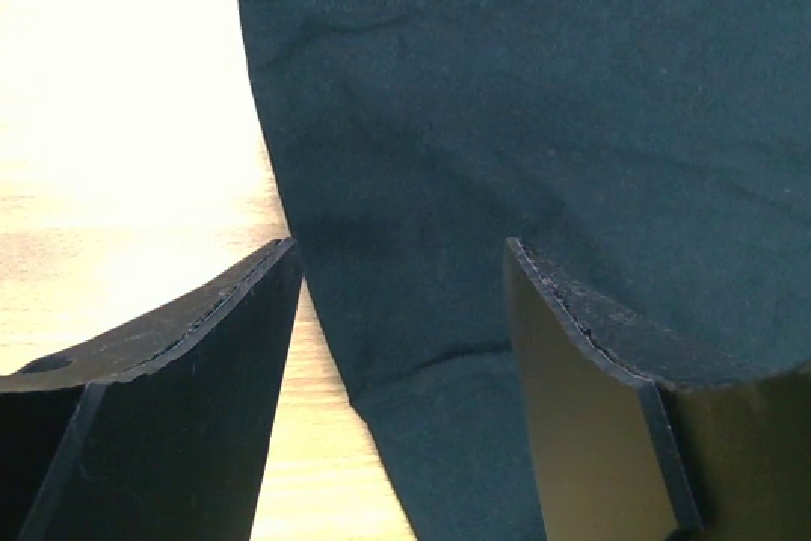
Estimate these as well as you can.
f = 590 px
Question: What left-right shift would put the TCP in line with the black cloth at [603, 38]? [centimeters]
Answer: right 7.4

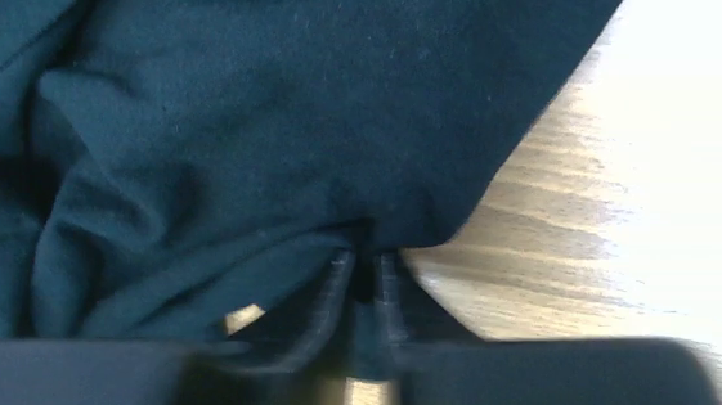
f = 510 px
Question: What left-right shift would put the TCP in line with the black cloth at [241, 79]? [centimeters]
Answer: left 3.5

